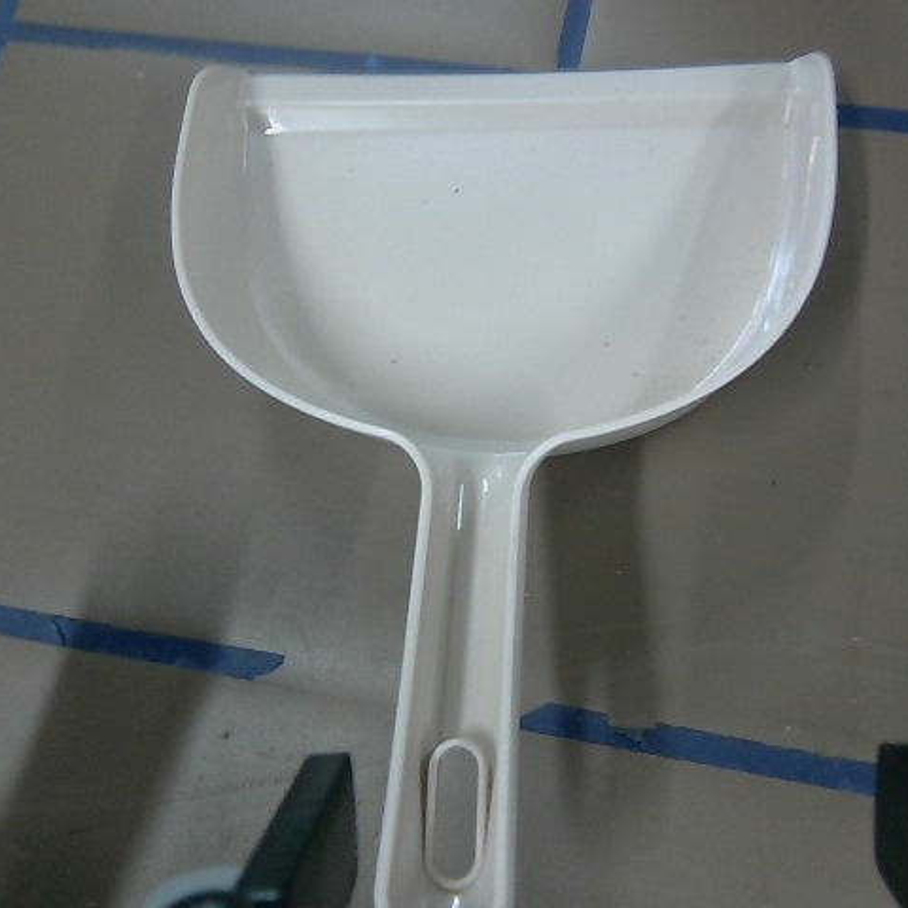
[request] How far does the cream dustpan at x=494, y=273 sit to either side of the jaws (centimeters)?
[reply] left: 3.0
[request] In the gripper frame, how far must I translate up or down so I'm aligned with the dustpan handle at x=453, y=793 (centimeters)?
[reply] down: 3.0
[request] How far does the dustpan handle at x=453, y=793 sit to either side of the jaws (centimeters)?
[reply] left: 3.4
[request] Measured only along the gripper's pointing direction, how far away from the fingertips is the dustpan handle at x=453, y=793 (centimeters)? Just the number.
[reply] 4.9
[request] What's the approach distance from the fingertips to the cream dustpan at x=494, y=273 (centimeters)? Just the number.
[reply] 17.3
